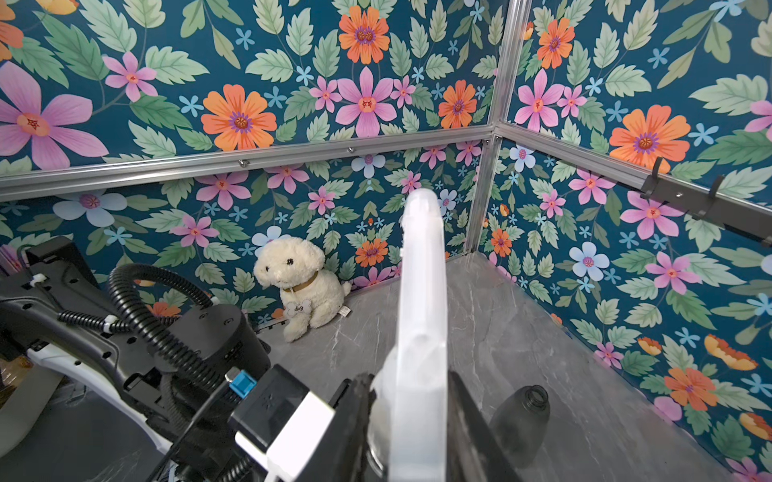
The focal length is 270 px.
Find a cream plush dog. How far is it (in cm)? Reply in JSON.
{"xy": [290, 262], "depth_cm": 61.2}
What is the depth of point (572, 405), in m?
0.556
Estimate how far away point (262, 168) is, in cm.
52.1
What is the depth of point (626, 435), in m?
0.515
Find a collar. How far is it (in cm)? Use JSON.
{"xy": [304, 285], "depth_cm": 63.9}
